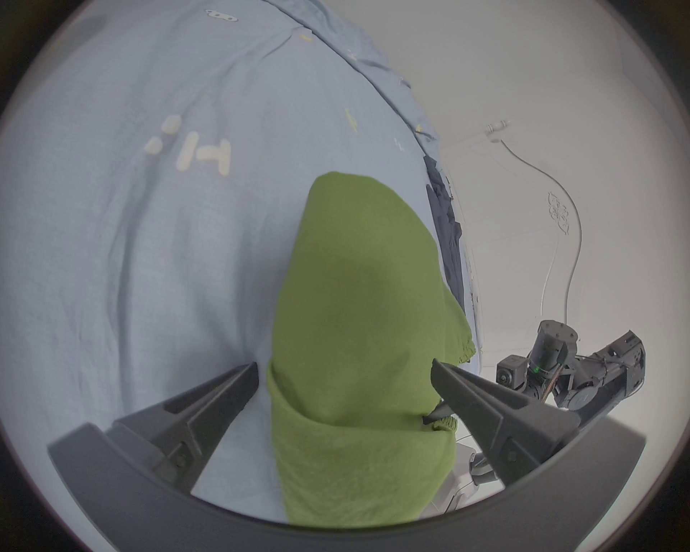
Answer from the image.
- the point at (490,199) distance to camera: 80.7 cm
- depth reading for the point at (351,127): 21.0 cm
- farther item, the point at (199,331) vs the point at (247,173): the point at (247,173)
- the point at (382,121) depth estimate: 32.9 cm
